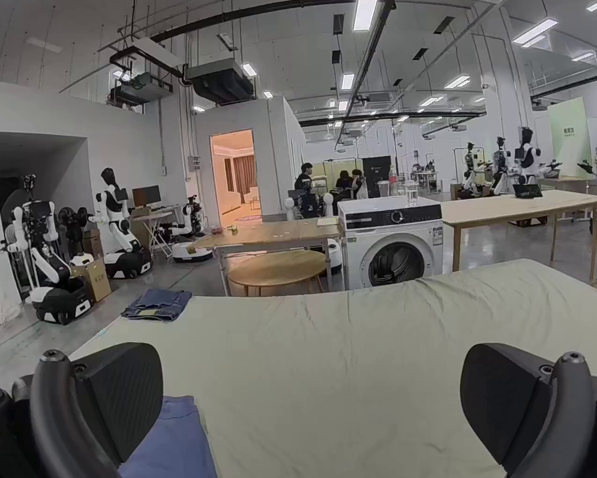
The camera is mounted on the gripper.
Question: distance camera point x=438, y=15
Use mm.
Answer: 4741

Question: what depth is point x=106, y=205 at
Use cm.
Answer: 306.2

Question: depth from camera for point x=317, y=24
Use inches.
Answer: 215.8

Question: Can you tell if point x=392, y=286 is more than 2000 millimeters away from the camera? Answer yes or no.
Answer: no

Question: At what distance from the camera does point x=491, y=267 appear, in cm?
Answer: 104.1

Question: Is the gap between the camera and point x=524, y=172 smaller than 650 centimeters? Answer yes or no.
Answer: yes

